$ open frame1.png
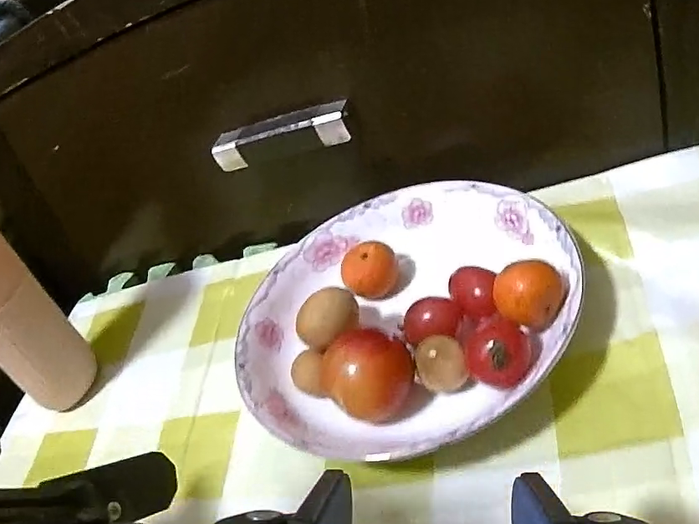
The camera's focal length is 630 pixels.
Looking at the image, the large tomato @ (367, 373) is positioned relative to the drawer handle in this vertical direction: down.
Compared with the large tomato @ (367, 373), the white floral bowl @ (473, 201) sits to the right in the photo.
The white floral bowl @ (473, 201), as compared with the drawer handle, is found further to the right in the image.
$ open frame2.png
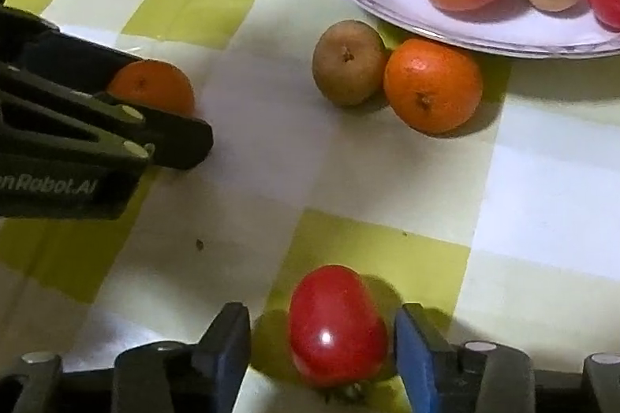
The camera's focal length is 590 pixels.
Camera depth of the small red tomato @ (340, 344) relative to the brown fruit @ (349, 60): closer.
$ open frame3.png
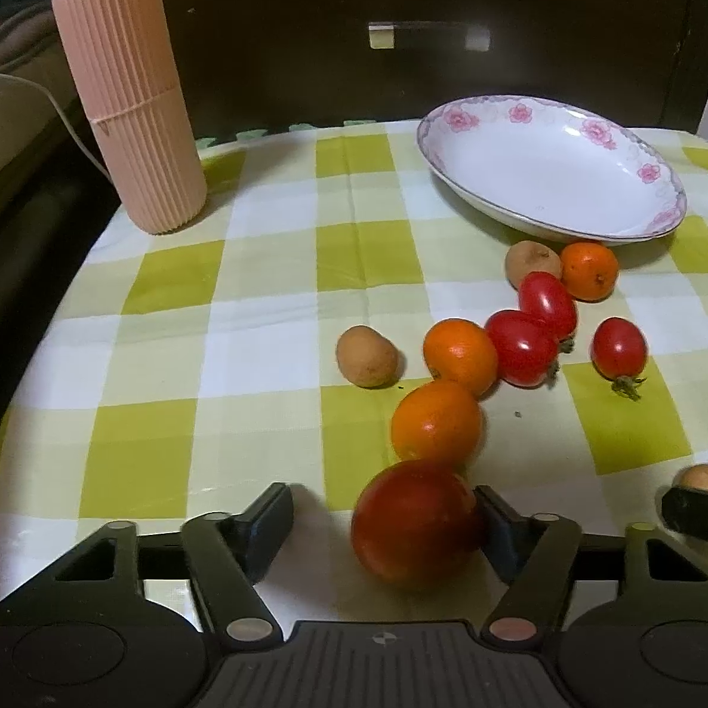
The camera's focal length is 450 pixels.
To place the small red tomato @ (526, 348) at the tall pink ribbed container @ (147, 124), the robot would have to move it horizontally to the left in the image.
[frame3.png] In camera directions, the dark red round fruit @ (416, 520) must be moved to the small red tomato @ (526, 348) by 5.0 cm to the right, 5.7 cm up and 5.2 cm forward.
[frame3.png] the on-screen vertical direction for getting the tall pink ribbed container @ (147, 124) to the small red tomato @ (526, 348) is down
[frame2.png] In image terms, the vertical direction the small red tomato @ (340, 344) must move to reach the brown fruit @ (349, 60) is up.
